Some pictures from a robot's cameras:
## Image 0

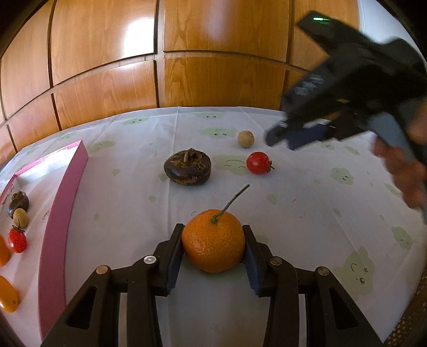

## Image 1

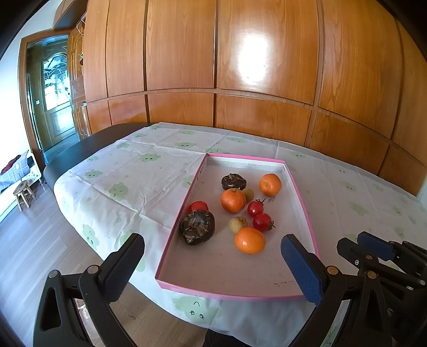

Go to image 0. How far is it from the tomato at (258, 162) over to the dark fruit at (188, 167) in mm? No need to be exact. 79 millimetres
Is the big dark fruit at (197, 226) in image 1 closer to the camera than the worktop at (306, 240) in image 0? no
